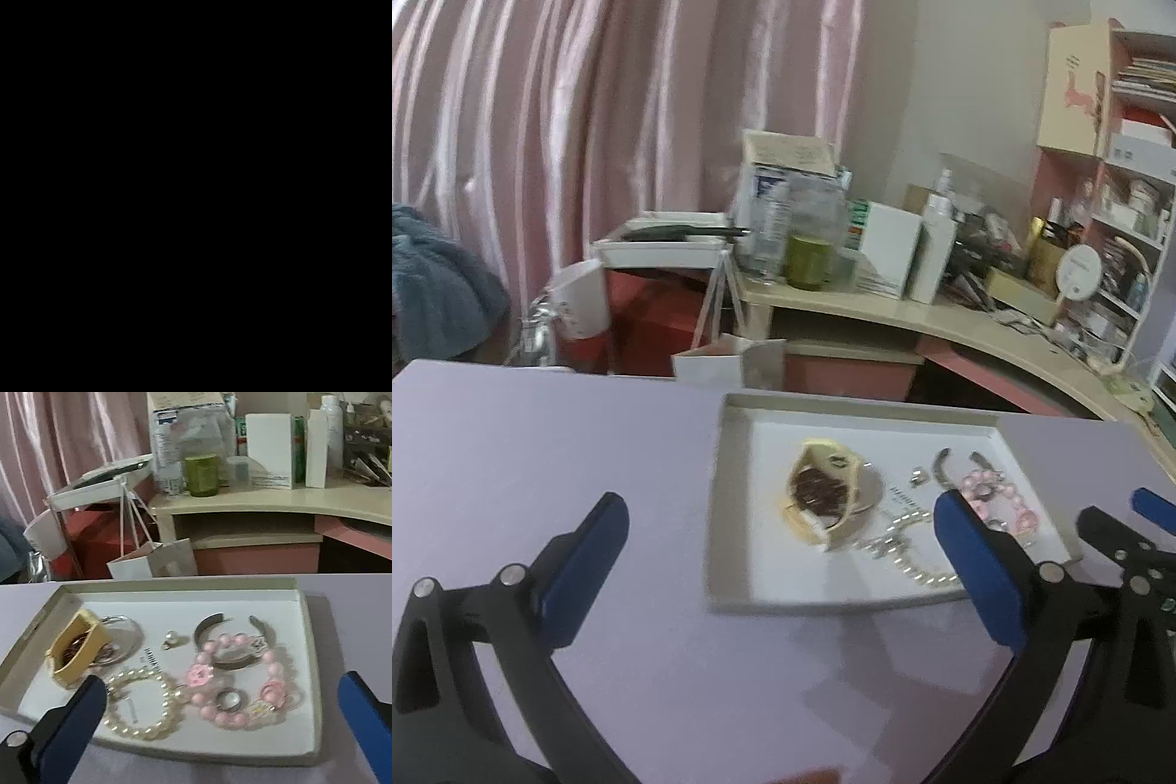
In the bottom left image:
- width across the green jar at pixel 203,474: 8.1 cm
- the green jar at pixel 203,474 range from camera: 62.5 cm
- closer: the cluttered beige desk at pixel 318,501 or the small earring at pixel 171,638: The small earring
